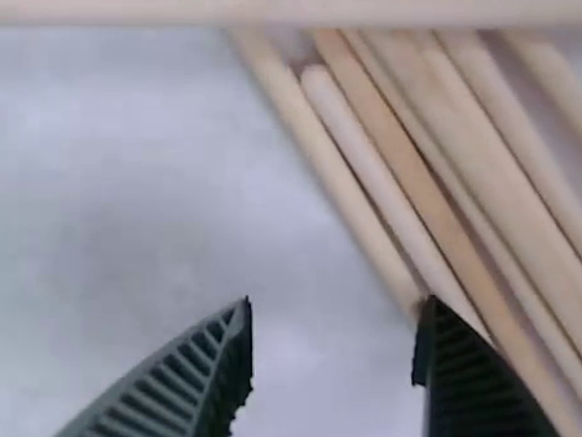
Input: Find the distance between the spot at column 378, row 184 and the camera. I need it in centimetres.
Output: 11.1 centimetres
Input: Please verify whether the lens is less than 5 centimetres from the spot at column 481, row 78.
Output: No
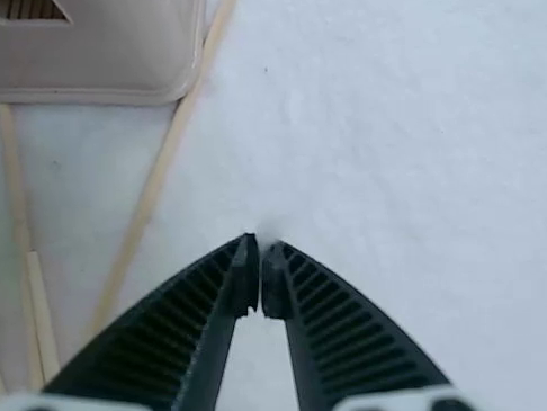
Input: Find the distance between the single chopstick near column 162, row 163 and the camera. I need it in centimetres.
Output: 21.4 centimetres
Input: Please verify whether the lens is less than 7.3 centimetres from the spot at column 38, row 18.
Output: No
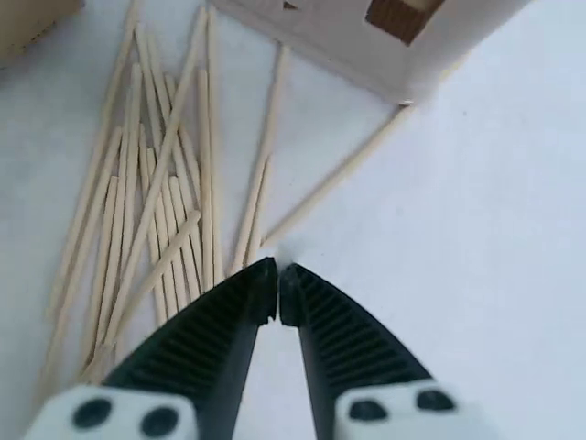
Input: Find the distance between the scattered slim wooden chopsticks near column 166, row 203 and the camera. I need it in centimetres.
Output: 24.0 centimetres
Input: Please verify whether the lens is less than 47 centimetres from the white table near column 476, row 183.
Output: Yes
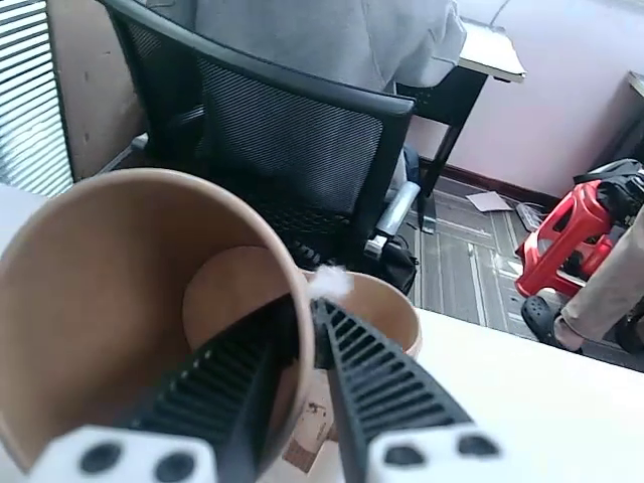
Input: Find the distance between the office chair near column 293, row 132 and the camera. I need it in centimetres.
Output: 66.4 centimetres
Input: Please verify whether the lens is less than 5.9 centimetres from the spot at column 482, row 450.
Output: No
